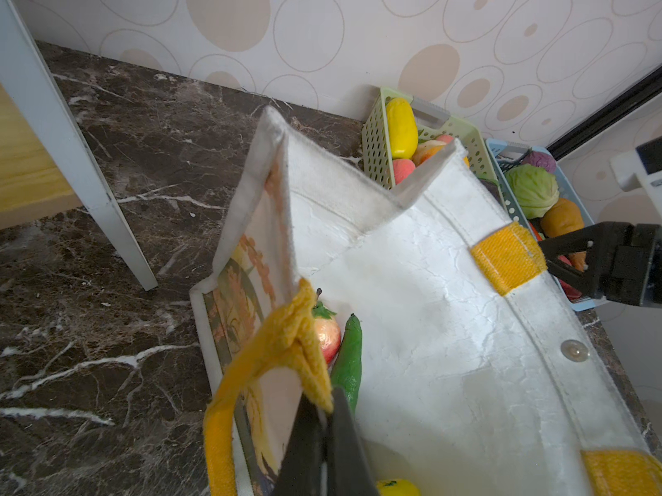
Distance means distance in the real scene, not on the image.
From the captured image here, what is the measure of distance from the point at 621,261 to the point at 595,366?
0.10 m

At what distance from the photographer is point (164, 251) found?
11.71 inches

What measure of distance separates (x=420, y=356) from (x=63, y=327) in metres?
0.32

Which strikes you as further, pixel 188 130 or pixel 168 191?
pixel 188 130

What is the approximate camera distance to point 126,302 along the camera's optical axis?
26.5 centimetres

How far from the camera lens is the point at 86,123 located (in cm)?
31.9

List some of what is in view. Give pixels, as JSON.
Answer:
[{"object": "red apple", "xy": [327, 339]}, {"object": "green cucumber", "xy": [348, 358]}]

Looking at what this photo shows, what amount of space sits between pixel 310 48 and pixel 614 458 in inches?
20.65

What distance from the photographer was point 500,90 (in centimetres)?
54.7

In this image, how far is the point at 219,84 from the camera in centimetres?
43.8

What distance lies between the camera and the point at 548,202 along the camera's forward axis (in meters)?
0.51

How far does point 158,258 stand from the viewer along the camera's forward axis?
0.29m

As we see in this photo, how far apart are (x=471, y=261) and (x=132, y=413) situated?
311 millimetres

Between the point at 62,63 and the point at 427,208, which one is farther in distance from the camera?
the point at 62,63

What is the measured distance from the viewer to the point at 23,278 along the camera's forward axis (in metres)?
0.24

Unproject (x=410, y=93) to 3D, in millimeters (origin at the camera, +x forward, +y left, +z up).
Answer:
(524, -147, 270)

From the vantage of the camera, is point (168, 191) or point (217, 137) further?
point (217, 137)

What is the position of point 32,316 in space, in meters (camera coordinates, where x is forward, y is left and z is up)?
(0.232, 0.263, -0.056)
